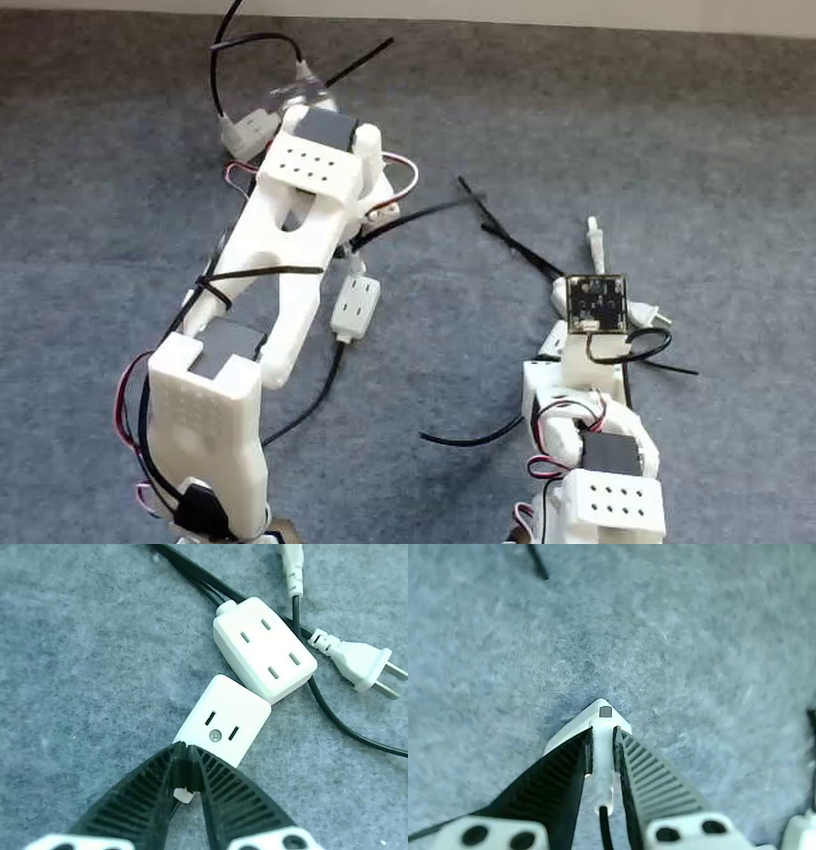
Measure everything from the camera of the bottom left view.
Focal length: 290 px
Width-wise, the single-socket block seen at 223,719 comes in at three centimetres.
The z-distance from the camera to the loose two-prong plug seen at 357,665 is fourteen centimetres.
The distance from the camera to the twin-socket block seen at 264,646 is thirteen centimetres.
